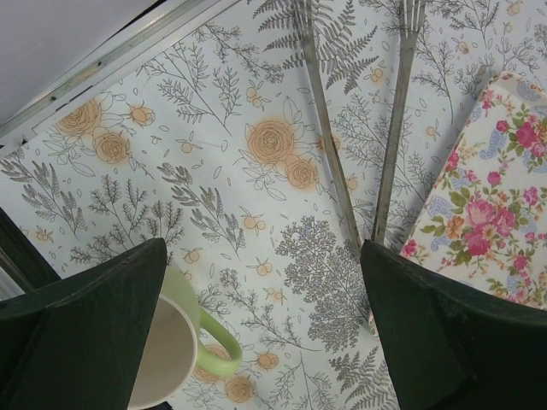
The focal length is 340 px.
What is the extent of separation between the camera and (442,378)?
0.082 metres

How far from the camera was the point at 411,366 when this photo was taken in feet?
0.325

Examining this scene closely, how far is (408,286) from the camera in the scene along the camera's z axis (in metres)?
0.101

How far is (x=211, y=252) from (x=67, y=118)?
17.1cm

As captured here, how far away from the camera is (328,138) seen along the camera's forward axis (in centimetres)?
31.5

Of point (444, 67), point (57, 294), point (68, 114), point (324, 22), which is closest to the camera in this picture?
point (57, 294)

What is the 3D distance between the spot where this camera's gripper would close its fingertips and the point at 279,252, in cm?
17.5

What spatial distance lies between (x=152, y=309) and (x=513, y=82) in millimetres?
387

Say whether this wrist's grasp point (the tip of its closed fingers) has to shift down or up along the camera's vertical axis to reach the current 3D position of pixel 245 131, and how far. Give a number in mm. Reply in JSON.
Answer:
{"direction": "up", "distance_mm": 89}

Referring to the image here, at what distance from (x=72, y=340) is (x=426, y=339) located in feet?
0.297

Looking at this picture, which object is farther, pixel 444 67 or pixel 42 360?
pixel 444 67

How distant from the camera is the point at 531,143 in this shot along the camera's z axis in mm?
348

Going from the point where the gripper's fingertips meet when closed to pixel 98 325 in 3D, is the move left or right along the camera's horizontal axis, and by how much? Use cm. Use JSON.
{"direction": "left", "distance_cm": 4.5}

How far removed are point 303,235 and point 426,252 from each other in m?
0.131

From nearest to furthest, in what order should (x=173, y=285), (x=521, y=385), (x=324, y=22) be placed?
1. (x=521, y=385)
2. (x=173, y=285)
3. (x=324, y=22)

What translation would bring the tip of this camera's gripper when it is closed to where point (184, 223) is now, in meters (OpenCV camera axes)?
(-0.074, -0.004, 0.158)

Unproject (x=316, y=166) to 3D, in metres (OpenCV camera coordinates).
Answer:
(0.048, -0.040, 0.321)

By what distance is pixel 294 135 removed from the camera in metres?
0.315

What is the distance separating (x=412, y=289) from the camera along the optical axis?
0.099 m

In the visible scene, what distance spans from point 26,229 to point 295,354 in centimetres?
27.4

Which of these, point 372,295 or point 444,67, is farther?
point 444,67

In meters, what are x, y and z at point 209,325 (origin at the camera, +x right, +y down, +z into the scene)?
(-0.045, 0.091, 0.262)

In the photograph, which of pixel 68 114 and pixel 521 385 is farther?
pixel 68 114

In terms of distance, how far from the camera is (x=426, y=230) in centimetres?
34.0

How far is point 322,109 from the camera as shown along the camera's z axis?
0.316 metres

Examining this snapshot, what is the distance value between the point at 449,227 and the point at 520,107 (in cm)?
14.6

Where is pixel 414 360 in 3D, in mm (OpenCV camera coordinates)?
(43, 45, 97)
